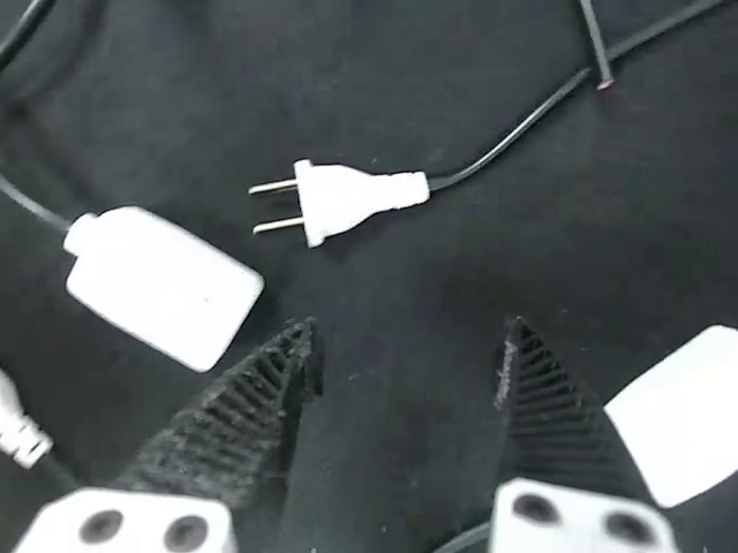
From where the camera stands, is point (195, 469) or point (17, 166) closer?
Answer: Point (195, 469)
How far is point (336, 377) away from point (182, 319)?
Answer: Approximately 5.1 cm
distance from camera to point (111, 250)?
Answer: Approximately 15.0 cm
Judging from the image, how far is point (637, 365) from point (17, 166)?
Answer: Approximately 20.5 cm
